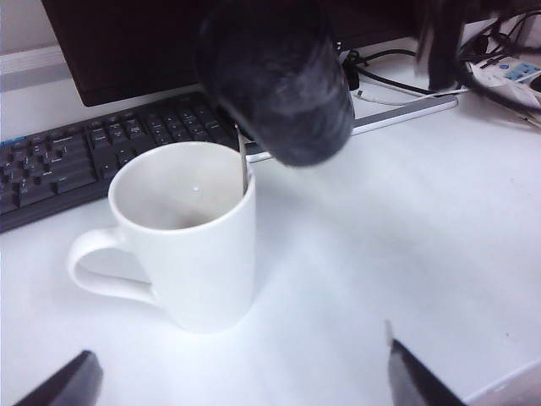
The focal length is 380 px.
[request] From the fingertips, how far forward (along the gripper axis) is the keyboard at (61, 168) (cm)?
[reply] 29.6 centimetres or so.
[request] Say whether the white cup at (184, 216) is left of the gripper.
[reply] Yes
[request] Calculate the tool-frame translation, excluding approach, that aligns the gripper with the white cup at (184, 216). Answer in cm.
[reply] You'd move 6.2 centimetres to the left and 6.9 centimetres down.
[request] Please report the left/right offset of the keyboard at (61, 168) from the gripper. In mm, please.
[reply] I'd say 215 millimetres to the left.
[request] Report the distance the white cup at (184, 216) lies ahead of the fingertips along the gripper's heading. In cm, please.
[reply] Looks like 18.3 centimetres.
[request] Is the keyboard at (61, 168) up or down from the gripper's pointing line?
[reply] To aim directly at the keyboard at (61, 168), the end effector must shift, in its own frame, down.
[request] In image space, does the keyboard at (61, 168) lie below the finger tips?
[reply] No.
